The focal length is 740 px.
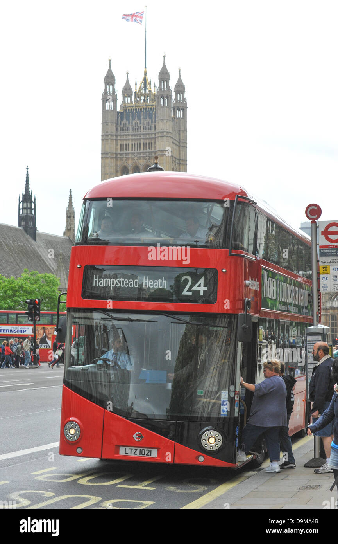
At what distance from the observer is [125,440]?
8.37 meters

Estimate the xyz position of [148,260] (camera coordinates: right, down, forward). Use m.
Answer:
(-0.23, -0.14, 8.51)

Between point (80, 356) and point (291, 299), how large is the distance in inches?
183

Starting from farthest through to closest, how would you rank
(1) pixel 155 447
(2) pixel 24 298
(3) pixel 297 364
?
(2) pixel 24 298 → (3) pixel 297 364 → (1) pixel 155 447

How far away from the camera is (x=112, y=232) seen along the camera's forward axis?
876cm

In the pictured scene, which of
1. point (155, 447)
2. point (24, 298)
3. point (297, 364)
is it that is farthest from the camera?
point (24, 298)

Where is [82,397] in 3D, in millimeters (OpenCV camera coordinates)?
(-1011, 1455, 8578)

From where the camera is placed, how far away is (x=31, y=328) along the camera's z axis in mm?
46500

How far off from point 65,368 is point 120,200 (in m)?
2.12

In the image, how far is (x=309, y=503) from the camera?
693 centimetres

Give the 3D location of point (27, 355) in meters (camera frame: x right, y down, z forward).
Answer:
(-7.83, 4.65, 40.88)

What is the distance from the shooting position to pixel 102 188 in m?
9.13

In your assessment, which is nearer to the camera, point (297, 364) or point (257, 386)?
point (257, 386)

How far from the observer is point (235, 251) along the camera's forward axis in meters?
8.59

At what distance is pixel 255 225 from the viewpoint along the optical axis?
9.62 m

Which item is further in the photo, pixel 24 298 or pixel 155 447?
pixel 24 298

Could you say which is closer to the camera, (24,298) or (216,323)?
(216,323)

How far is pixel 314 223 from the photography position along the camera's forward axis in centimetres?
1075

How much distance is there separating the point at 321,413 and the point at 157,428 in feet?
7.31

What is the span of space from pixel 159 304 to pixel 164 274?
353 millimetres

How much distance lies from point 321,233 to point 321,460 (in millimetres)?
5121

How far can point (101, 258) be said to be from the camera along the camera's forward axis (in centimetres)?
863

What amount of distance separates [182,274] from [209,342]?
2.74 ft
